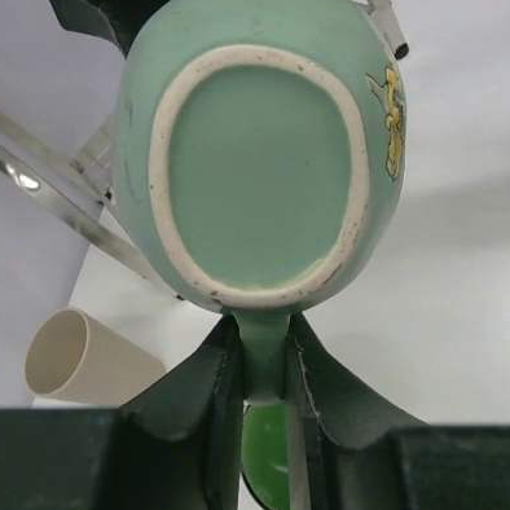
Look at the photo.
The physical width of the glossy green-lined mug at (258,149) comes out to seven centimetres.
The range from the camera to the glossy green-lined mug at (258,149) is nine centimetres.
